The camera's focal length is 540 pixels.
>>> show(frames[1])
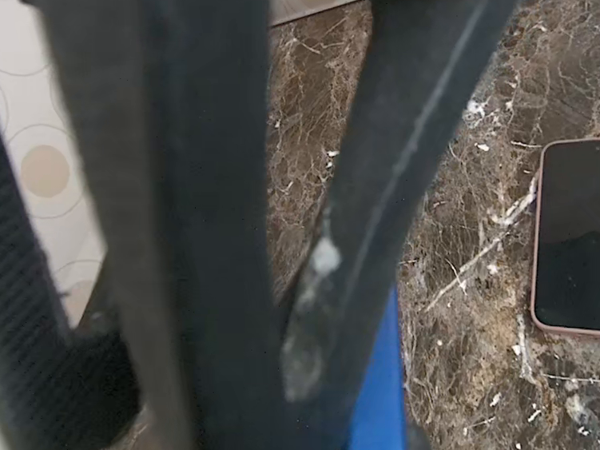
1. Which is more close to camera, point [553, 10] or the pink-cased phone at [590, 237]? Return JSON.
{"value": "pink-cased phone at [590, 237]"}
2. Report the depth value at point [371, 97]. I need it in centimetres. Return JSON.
{"value_cm": 6.5}
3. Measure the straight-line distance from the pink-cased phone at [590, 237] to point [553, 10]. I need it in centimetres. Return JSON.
{"value_cm": 24.5}
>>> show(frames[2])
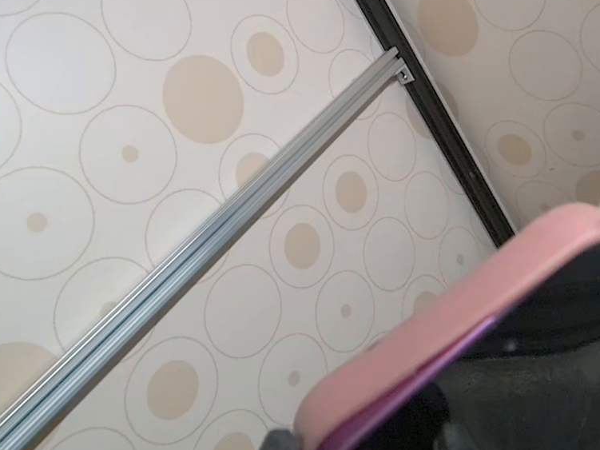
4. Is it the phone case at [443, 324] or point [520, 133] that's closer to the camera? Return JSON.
{"value": "phone case at [443, 324]"}
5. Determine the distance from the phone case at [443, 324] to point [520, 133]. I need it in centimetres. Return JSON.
{"value_cm": 77.9}
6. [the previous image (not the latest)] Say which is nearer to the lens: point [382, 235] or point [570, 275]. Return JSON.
{"value": "point [382, 235]"}
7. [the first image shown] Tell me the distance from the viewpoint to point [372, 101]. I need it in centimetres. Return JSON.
{"value_cm": 6.4}
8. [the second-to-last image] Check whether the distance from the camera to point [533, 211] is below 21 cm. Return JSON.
{"value": false}
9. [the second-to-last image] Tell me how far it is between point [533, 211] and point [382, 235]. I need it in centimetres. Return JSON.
{"value_cm": 40.1}
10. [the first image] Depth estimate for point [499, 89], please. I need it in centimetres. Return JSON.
{"value_cm": 48.9}
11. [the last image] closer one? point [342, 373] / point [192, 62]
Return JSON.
{"value": "point [342, 373]"}
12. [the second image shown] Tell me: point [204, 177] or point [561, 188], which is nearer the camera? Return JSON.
{"value": "point [204, 177]"}
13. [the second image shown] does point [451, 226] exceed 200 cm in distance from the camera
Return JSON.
{"value": false}
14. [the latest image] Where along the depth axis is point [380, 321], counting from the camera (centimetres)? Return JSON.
{"value_cm": 80.8}
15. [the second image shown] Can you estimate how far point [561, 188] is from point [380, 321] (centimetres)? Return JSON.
{"value_cm": 34.4}
